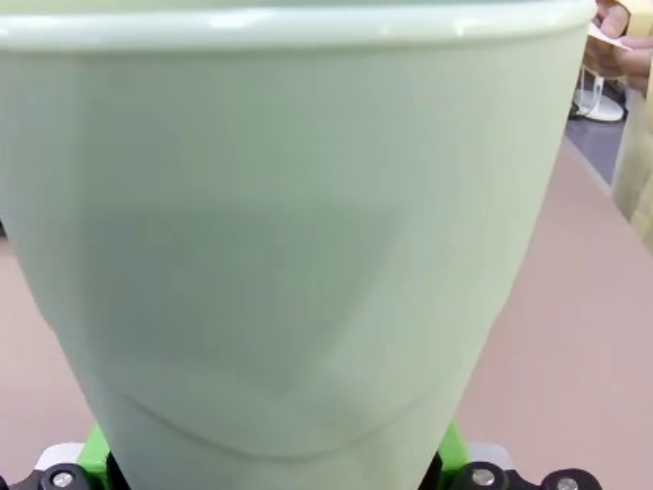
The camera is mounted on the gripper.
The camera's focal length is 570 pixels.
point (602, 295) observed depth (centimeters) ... 27.2
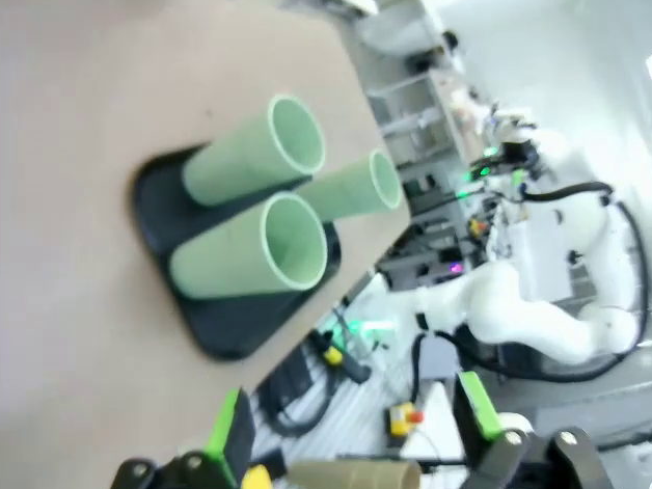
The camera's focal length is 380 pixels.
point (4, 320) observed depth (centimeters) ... 23.4
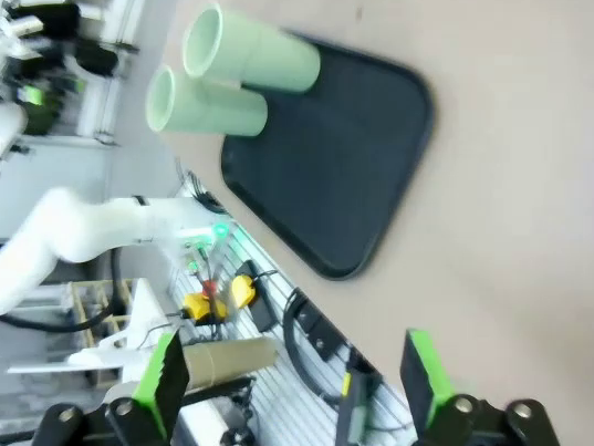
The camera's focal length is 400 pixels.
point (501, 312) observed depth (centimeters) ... 32.9
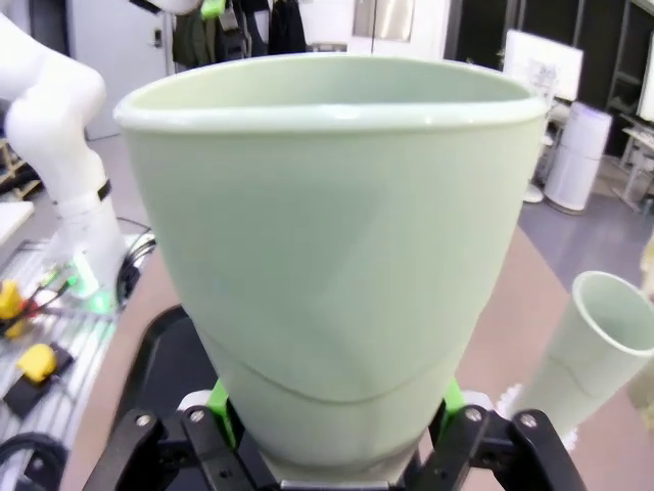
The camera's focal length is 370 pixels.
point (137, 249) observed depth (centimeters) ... 65.6
